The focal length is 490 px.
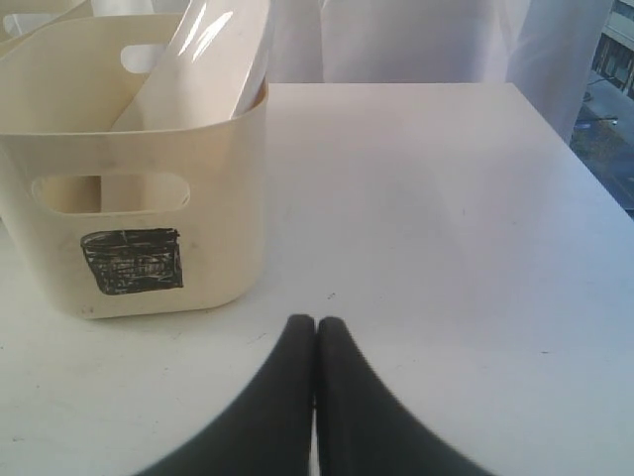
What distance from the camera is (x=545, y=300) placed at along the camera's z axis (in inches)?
13.56

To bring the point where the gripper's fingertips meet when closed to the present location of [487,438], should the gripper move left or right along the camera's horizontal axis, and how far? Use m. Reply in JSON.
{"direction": "right", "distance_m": 0.092}

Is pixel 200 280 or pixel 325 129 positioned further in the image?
pixel 325 129

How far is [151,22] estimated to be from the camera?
17.82 inches

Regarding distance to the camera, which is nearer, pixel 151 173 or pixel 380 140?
pixel 151 173

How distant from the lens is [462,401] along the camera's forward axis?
0.281 meters

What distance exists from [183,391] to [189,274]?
7.1 cm

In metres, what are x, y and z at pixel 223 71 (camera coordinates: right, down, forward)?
(-0.069, -0.108, 0.368)

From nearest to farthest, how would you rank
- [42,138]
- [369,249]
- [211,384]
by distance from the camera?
[42,138] → [211,384] → [369,249]

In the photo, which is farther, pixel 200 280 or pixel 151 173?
pixel 200 280

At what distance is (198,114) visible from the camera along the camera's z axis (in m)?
0.428

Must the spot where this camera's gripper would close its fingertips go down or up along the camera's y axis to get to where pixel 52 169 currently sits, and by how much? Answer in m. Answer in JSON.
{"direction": "up", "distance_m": 0.056}

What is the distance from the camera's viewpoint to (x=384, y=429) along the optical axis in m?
0.071

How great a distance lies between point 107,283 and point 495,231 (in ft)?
0.990

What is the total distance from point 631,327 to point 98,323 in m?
0.357

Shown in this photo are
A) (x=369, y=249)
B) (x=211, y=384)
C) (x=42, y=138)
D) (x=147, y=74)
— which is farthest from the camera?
(x=147, y=74)

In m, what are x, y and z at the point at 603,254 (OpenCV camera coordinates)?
(0.224, 0.030, 0.384)

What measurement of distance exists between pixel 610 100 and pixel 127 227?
9.091 feet

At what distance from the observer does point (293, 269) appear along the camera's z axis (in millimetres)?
379

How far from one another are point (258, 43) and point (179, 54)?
0.211 metres

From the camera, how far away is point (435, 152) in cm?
53.1

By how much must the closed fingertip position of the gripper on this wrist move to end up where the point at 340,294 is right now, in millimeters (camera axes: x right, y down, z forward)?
(18, 25, 235)

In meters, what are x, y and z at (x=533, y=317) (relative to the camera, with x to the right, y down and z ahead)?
(0.147, 0.068, 0.332)

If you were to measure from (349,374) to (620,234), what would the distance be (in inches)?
15.68

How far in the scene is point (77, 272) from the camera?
30.4 cm

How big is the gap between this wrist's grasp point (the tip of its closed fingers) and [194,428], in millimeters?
187

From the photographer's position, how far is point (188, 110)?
0.438m
